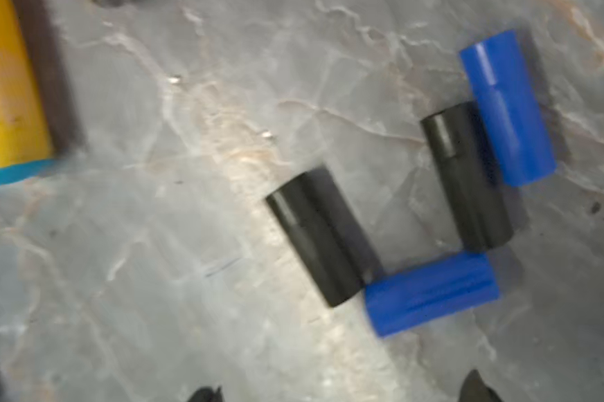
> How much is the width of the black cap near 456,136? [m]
Close to 0.014 m.
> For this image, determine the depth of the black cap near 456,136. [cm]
That's 11.4 cm.
